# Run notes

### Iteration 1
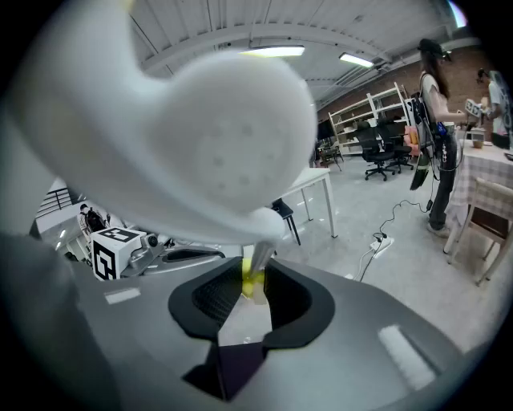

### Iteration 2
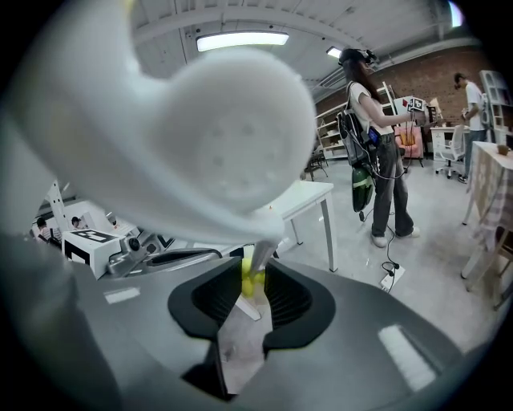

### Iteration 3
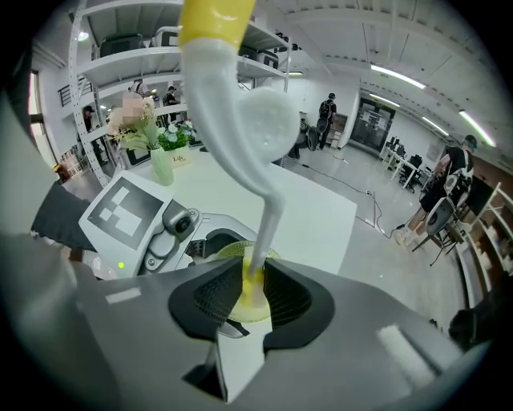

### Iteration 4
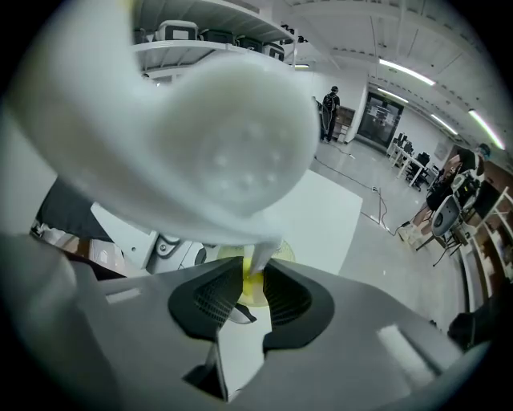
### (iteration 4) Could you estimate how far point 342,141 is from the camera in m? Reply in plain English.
The estimated depth of point 342,141 from the camera is 3.53 metres.

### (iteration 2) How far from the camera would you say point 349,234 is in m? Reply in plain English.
From the lens, point 349,234 is about 1.08 metres away.

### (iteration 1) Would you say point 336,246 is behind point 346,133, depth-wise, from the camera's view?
no

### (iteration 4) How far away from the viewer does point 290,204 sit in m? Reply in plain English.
Point 290,204 has a depth from the camera of 0.32 metres.

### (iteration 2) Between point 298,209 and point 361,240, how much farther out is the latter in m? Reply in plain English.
The front-to-back separation from point 298,209 back to point 361,240 is 0.39 metres.

